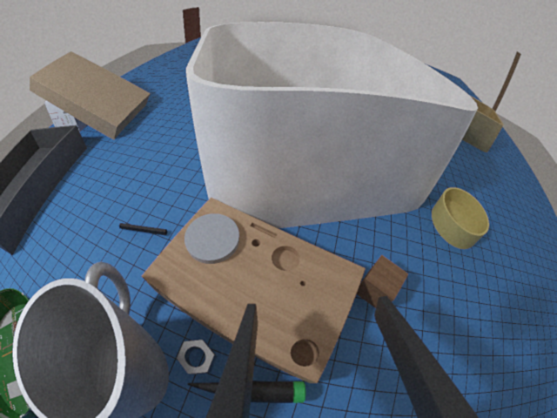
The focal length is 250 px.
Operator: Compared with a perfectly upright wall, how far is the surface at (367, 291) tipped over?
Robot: 0 deg.
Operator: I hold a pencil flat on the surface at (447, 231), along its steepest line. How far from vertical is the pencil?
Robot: 0 deg.
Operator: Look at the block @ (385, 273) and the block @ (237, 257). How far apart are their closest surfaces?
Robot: 0.3 centimeters.
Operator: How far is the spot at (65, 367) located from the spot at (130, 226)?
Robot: 15.9 centimeters.
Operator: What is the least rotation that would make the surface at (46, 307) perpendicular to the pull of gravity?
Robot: 89 deg.
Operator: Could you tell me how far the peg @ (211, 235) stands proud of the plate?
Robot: 0.6 centimeters.
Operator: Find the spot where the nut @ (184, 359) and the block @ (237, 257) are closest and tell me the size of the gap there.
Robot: 1.1 centimeters.
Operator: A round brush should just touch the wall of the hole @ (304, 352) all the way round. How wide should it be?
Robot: 2.0 centimeters.
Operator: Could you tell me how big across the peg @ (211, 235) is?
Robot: 4.6 centimeters.
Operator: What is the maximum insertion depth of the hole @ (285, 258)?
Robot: 0.7 centimeters.
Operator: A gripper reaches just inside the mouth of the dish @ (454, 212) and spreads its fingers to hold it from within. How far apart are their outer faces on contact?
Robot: 7.2 centimeters.
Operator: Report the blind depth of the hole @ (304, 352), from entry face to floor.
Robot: 2.0 centimeters.
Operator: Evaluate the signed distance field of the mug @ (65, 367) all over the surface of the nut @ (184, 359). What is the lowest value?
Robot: 1.1 centimeters.
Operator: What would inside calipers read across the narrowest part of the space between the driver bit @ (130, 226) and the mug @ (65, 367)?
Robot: 7.3 centimeters.
